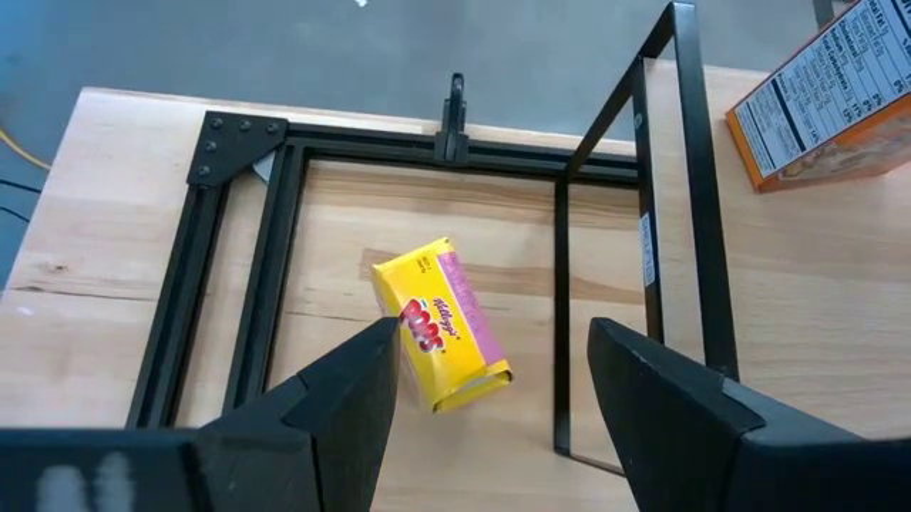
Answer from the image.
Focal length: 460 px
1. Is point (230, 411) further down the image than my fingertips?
yes
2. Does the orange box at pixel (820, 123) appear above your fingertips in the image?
yes
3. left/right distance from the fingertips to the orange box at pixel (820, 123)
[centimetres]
right: 12.8 centimetres
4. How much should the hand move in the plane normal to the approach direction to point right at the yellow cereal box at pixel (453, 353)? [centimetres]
left: 1.3 centimetres; down: 5.3 centimetres
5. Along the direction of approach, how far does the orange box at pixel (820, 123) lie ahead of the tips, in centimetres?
~8.6 centimetres
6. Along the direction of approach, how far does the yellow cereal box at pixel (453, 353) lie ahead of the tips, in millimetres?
~82 millimetres
